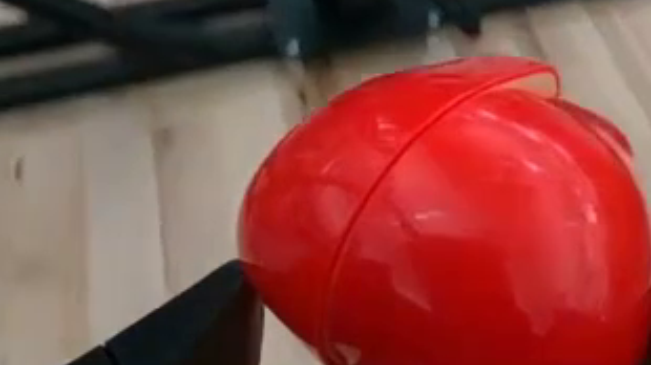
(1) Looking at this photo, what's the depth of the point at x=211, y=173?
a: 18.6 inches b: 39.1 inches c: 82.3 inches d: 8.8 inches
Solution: a
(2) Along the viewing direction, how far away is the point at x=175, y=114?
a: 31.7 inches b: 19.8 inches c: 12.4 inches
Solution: b
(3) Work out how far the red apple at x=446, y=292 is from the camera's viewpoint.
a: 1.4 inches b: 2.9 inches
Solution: b
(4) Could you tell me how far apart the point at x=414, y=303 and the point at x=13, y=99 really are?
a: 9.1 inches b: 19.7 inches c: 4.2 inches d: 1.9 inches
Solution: b
